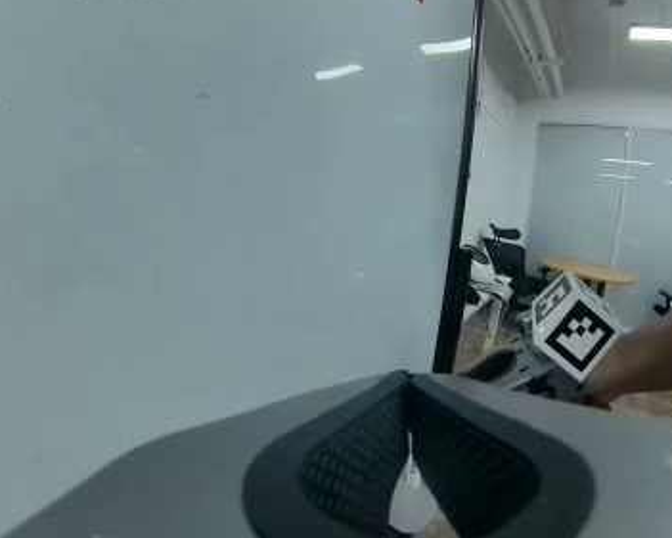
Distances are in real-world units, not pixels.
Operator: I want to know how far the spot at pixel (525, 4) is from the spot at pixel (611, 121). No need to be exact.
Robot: about 1.8 meters
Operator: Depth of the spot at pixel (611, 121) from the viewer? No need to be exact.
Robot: about 2.0 meters
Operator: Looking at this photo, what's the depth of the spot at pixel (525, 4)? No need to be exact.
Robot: about 1.2 meters
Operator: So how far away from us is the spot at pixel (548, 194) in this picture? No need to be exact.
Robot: about 2.6 meters
